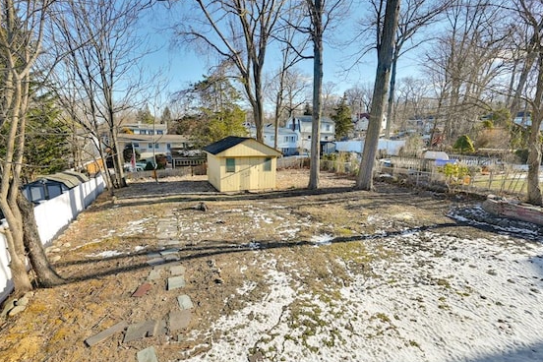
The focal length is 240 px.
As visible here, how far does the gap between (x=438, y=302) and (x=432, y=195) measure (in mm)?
7045

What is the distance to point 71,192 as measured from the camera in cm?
670

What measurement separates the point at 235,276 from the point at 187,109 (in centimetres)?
2141

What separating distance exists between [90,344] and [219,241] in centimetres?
264

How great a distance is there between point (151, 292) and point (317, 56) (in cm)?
928

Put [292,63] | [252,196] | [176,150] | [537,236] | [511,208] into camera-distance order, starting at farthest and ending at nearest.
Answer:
[176,150], [292,63], [252,196], [511,208], [537,236]

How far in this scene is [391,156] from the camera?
17278mm

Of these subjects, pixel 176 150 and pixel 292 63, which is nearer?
pixel 292 63

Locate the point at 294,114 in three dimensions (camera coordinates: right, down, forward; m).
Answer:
(3.83, -10.94, 40.30)

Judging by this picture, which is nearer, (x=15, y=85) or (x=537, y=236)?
(x=15, y=85)

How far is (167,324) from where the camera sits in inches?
104

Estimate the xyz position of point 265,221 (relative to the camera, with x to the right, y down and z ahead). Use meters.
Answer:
(-0.16, 1.04, 6.09)

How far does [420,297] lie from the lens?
10.2 ft

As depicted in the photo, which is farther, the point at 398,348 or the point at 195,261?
the point at 195,261

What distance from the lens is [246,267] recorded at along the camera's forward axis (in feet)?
12.8

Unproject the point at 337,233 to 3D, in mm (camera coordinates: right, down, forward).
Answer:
(1453, 1152, 5244)

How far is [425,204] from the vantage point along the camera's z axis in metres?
7.71

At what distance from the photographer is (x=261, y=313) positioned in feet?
9.28

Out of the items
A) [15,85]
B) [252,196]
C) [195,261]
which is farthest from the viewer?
[252,196]

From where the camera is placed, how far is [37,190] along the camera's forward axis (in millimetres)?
8507

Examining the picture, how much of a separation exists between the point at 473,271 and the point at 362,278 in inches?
69.9

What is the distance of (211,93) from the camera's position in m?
18.5

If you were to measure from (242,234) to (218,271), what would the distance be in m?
1.49
